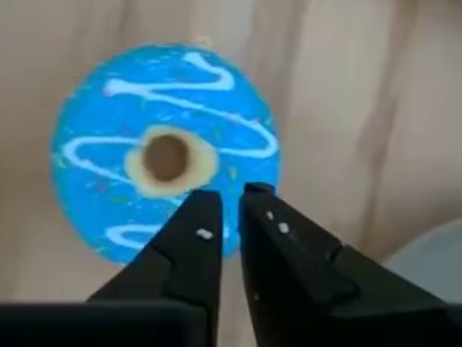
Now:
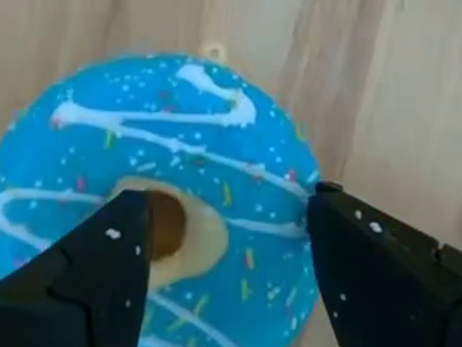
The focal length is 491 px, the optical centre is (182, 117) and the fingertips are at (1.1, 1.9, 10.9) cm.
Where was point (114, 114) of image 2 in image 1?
[146, 85]
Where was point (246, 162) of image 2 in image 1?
[229, 113]
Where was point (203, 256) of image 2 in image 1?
[204, 174]
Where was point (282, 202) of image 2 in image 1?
[251, 136]
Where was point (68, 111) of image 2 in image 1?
[116, 84]
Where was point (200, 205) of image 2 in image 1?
[201, 141]
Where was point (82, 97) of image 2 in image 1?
[125, 75]
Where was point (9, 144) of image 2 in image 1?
[75, 108]
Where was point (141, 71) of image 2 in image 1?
[160, 57]
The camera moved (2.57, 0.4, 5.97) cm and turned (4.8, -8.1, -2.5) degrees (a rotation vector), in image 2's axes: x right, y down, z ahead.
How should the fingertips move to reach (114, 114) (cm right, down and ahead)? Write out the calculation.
Same point in image 1: (146, 85)
Lens distortion: small
Without the rotation = (146, 85) rotated by (-4.8, 8.1, 2.5) degrees = (216, 126)
Parallax in x = 216 - 114 = 102 px
Pixels from centre = 216 - 182 = 34 px
Depth = (focal length * move right - pixels from centre * move ahead) / parallax = (491 * 2.57 - 34 * 5.97) / 102 = (1261.87 - 202.98) / 102 = 1058.89 / 102 = 10.4 cm
Right of the camera = (x - centre x) * depth / focal length = (114 - 182) * 10.4 / 491 = -1.4 cm
Down from the camera = (y - centre y) * depth / focal length = (114 - 117) * 10.4 / 491 = -0.1 cm
From the fingertips = (right, down, depth) - fingertips = (-1.4, -0.1, 10.4) - (1.1, 1.9, 10.9) = (-2.5, -2.0, -0.5) cm
Between the fingers? no
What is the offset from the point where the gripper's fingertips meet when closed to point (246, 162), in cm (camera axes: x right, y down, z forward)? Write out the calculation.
Same point in image 1: (229, 113)
Lens distortion: small
Without the rotation = (229, 113) rotated by (-4.8, 8.1, 2.5) degrees = (300, 158)
Parallax in x = 300 - 246 = 54 px
Pixels from centre = 300 - 182 = 118 px
Depth = (focal length * move right - pixels from centre * move ahead) / parallax = (491 * 2.57 - 118 * 5.97) / 54 = (1261.87 - 704.46) / 54 = 557.41 / 54 = 10.3 cm
Right of the camera = (x - centre x) * depth / focal length = (246 - 182) * 10.3 / 491 = 1.3 cm
Down from the camera = (y - centre y) * depth / focal length = (162 - 117) * 10.3 / 491 = 0.9 cm
From the fingertips = (right, down, depth) - fingertips = (1.3, 0.9, 10.3) - (1.1, 1.9, 10.9) = (0.2, -1.0, -0.6) cm
Between the fingers? maybe
